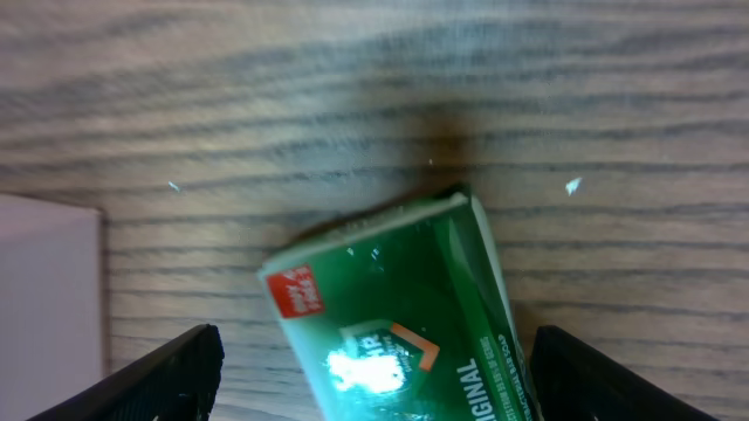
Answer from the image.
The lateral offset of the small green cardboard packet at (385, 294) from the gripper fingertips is 3 millimeters right.
